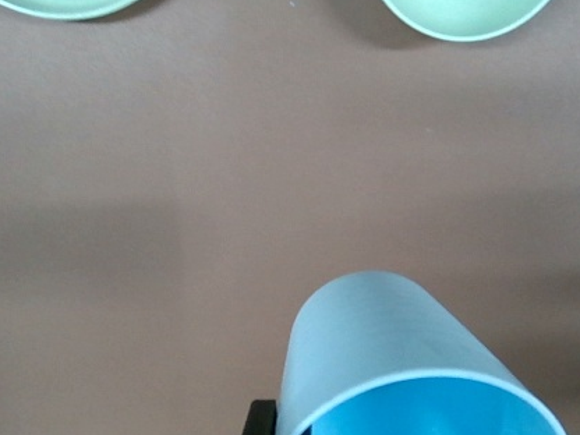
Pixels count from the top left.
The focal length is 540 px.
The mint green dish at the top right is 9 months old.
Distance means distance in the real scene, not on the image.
How long would a straight line from pixel (73, 74) to pixel (428, 391) be?
Answer: I get 34.1cm.
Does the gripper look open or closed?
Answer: Nearly closed, pinching a blue rim
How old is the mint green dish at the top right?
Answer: The mint green dish at the top right is 9 months old.
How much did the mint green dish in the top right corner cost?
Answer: I can't tell its price from the photo.
Is the blue cup seen at (423, 423) in excess of 9cm from the lens?
Answer: Yes
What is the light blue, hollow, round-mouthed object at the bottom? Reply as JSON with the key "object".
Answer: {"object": "cup"}
Taking 100cm as the threshold, is pixel (498, 216) beyond it from the camera?
Answer: No
